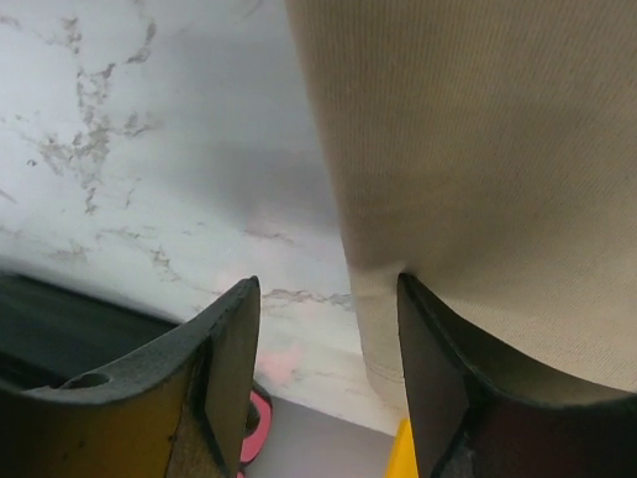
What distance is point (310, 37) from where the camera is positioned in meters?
0.08

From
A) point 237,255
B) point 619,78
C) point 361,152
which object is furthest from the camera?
point 237,255

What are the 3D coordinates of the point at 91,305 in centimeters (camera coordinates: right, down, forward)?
(-16.0, 4.7, 34.6)

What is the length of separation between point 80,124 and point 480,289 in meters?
0.12

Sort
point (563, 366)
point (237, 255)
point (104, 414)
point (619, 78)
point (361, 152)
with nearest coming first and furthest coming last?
point (104, 414) → point (619, 78) → point (361, 152) → point (563, 366) → point (237, 255)

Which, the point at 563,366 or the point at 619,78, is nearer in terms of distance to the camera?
the point at 619,78

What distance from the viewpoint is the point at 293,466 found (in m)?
0.45

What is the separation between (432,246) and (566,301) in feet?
0.12

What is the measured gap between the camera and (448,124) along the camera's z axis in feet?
0.30

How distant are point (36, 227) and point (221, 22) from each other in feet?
0.71

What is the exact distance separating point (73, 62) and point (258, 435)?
36.6cm

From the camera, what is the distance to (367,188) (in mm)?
114

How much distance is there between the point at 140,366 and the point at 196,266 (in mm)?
135

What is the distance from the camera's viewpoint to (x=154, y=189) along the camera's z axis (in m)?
0.16

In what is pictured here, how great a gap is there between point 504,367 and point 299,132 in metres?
0.06

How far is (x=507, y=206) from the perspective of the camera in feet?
0.34

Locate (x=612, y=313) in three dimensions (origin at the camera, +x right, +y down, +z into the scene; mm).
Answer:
(76, 19, 122)

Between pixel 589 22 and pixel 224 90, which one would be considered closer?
pixel 589 22

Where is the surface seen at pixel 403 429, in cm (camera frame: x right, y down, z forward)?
(4.4, 9.9, 25.3)

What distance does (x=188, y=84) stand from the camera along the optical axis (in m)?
0.11

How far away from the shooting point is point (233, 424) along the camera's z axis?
0.11 meters

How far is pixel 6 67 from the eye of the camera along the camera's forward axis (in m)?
0.13

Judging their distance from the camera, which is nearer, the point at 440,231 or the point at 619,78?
the point at 619,78
